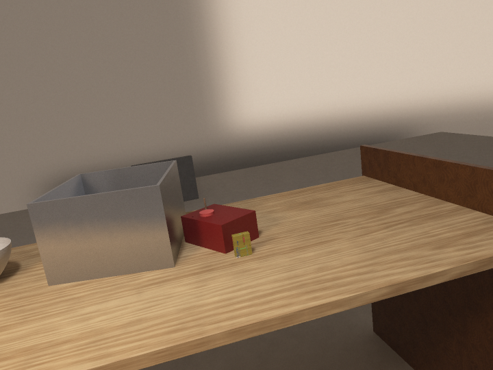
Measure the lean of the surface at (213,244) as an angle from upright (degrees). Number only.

0

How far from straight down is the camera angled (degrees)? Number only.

77

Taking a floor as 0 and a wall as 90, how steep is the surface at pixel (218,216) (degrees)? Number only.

1

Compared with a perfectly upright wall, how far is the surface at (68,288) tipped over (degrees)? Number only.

90

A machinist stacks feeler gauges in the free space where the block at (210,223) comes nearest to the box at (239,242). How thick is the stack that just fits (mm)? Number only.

33

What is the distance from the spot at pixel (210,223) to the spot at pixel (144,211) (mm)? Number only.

177

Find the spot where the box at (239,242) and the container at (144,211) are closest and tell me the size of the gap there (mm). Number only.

150

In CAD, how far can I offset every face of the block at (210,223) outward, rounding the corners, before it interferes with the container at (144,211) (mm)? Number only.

11

